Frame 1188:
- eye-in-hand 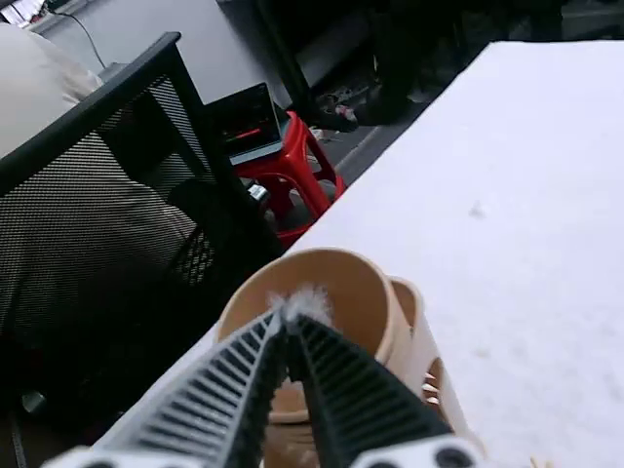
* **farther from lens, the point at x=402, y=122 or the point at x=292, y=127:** the point at x=402, y=122
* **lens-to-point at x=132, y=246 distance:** 24.1 inches
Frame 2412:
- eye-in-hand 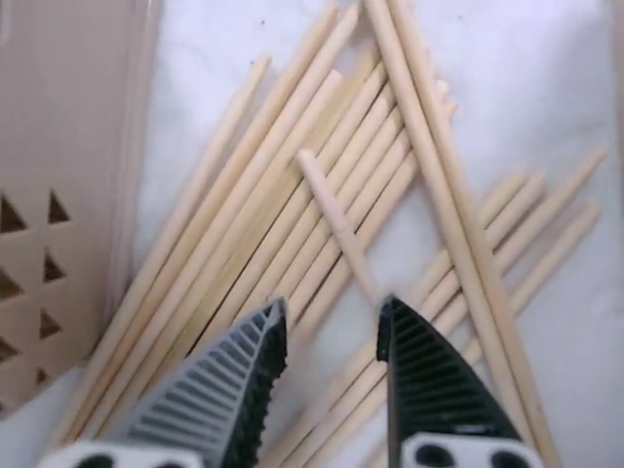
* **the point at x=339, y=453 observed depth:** 6.0 inches
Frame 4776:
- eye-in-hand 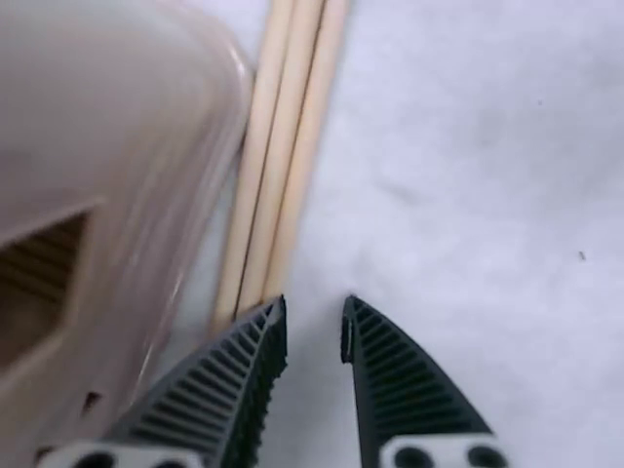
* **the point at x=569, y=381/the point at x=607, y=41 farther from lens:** the point at x=569, y=381
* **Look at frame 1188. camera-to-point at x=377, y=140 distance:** 61.4 inches
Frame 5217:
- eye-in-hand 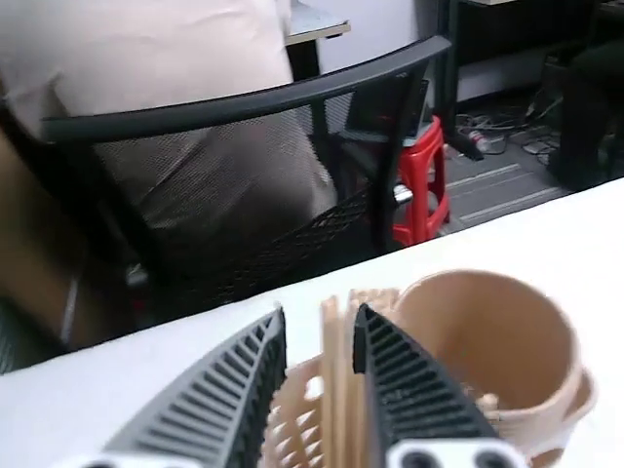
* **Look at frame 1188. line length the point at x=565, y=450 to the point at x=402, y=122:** 56.7 inches
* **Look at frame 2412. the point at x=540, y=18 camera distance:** 5.1 inches
